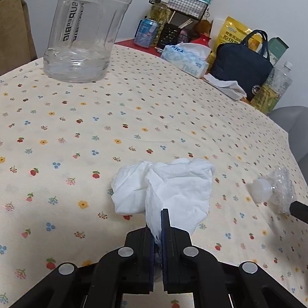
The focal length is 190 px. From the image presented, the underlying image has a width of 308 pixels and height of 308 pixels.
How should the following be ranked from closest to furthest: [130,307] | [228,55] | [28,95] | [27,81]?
[130,307]
[28,95]
[27,81]
[228,55]

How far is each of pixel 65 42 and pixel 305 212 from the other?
39.3cm

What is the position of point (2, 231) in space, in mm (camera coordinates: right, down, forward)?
(-108, 52, 94)

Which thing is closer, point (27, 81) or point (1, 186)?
point (1, 186)

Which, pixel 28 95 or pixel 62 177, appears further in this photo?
pixel 28 95

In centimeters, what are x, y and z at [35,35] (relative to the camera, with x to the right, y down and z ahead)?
(-79.4, -81.3, 91.4)

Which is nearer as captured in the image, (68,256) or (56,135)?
(68,256)

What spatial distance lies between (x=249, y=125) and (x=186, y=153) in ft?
0.926

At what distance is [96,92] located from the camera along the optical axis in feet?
0.877

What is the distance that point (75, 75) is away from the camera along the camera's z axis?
0.266 metres

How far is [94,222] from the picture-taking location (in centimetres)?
13.2

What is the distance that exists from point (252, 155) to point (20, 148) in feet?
1.155

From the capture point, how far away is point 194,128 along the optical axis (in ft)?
0.965

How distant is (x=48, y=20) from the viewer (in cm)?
84.9

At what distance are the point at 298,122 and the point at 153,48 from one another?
2.293 feet

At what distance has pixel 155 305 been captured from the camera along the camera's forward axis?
0.100 metres

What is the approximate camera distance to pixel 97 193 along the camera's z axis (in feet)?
0.497

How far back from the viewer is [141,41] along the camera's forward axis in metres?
0.609

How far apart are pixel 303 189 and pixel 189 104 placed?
0.324m

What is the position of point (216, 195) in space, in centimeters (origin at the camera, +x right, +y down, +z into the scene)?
(7.0, 4.6, 20.4)

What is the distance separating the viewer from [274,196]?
0.711 ft

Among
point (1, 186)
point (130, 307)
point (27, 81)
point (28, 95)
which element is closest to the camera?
point (130, 307)

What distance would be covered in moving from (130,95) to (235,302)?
29.6 centimetres
